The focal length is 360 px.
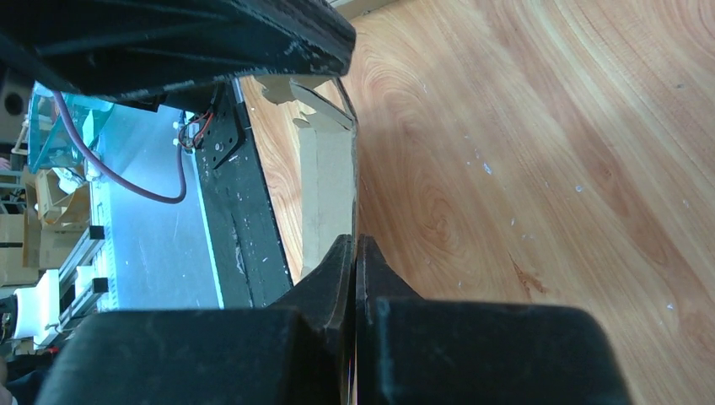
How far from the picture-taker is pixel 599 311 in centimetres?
19.0

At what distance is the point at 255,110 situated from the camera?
0.415m

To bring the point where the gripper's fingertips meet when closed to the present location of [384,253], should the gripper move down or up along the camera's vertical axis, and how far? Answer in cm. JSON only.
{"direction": "down", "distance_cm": 2.3}

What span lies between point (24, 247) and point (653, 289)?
4.432m

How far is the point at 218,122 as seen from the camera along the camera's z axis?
449mm

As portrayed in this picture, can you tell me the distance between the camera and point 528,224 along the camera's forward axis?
8.50 inches

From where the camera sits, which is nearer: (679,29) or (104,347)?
(104,347)

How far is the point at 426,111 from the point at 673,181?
149 millimetres

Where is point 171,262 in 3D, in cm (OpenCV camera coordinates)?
(-26.2, 9.0, 51.7)

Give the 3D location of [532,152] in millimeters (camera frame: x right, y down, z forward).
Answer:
(108, -29, 217)

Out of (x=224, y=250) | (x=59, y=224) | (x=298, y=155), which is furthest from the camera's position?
(x=59, y=224)

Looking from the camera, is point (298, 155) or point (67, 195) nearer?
point (298, 155)

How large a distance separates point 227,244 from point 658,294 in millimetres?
388

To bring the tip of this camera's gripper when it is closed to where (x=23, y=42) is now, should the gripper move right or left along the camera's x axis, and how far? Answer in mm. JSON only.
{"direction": "left", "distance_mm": 70}

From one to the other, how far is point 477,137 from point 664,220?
4.28 inches

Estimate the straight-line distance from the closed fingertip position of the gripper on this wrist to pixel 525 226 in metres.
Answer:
0.129

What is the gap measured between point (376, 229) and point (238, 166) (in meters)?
0.212

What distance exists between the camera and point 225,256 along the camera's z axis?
423 mm

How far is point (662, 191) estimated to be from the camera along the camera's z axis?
0.177 metres

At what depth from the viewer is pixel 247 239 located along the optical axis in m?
0.400

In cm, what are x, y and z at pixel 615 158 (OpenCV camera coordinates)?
(13.9, -2.2, 19.0)

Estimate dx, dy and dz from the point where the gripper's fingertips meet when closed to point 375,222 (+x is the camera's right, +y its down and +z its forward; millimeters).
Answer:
(23, 0, 142)

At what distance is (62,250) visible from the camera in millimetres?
3326

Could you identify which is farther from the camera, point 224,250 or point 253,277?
point 224,250

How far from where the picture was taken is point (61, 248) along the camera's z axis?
131.11 inches

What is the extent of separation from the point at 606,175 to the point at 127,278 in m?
0.705

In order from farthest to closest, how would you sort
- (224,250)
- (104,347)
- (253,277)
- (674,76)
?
(224,250) → (253,277) → (674,76) → (104,347)
